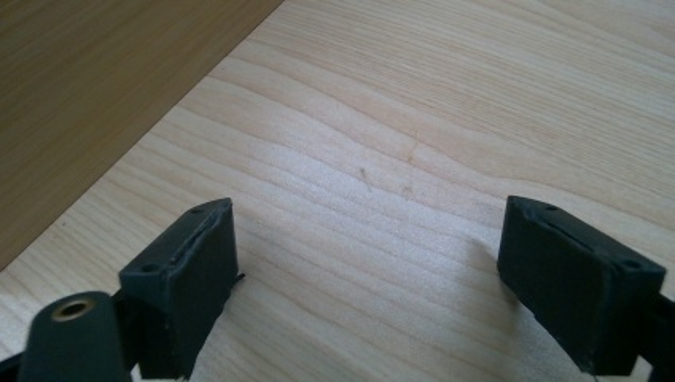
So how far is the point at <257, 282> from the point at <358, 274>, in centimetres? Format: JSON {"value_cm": 3.0}
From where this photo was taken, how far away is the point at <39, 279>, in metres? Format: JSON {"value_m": 0.100}
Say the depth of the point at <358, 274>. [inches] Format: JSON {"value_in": 4.0}
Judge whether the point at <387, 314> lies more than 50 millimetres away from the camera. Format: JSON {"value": true}
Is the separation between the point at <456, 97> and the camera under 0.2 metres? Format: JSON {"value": true}
